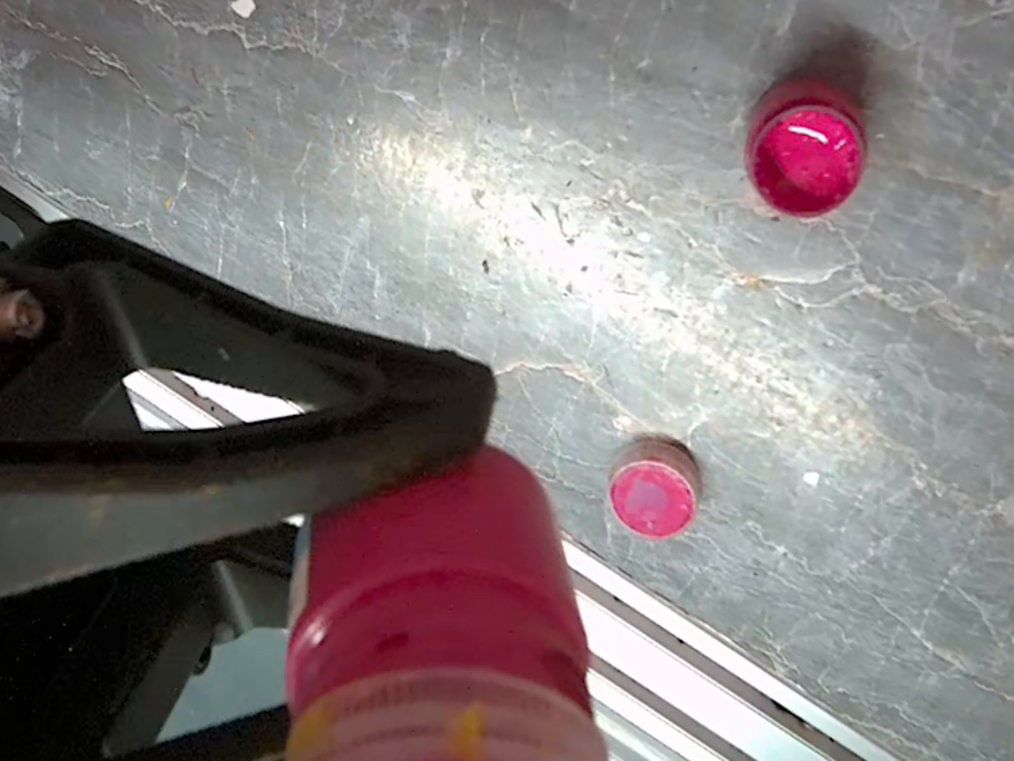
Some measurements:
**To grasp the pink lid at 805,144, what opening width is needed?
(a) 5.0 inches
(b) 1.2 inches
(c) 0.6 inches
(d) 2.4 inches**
(b) 1.2 inches

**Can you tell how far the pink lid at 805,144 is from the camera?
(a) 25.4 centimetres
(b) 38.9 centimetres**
(a) 25.4 centimetres

